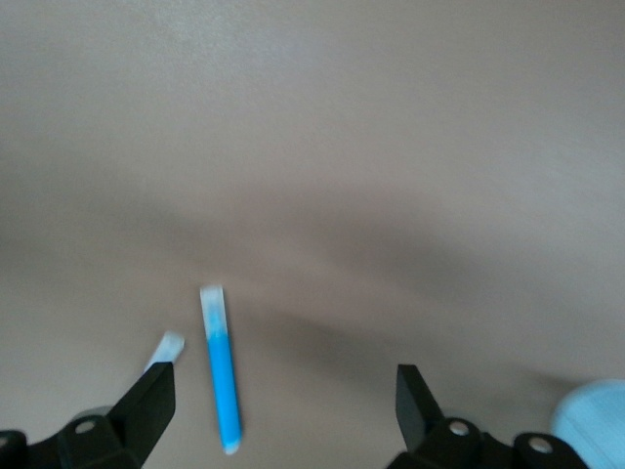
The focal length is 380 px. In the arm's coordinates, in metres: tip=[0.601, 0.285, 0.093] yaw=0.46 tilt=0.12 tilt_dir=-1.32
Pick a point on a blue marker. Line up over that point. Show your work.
Blue marker: pixel (211, 295)
Going straight down, the gripper lands at: (301, 287)
Gap right in the image: about -0.062 m
Gap up in the image: about -0.004 m
Image right, in the arm's axes = (cos(yaw), sin(yaw)) = (cos(0.46), sin(0.46)) = (0.896, 0.444)
Image up, in the arm's axes = (-sin(yaw), cos(yaw)) = (-0.444, 0.896)
Move = gap right * image right + gap up * image up = -0.062 * (0.896, 0.444) + (-0.004) * (-0.444, 0.896) = (-0.054, -0.031) m
Goal = tip + move = (0.601, 0.285) + (-0.054, -0.031) = (0.547, 0.254) m
Length of the move = sqrt((-0.054)^2 + (-0.031)^2) = 0.062 m
Lined up already (within 0.02 m)? 0.062 >= 0.02, so no
